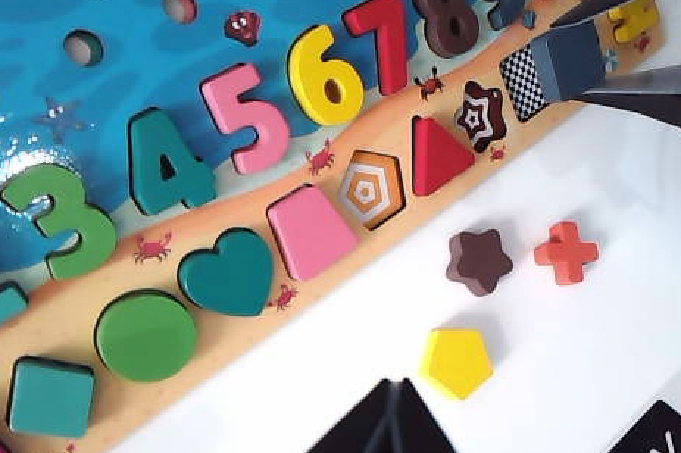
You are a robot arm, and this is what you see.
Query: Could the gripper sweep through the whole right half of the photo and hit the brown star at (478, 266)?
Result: yes
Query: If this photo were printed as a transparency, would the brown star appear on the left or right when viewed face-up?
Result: right
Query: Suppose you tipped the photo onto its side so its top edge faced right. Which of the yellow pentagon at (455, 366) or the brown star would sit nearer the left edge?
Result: the yellow pentagon
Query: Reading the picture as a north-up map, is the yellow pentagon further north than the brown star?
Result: no
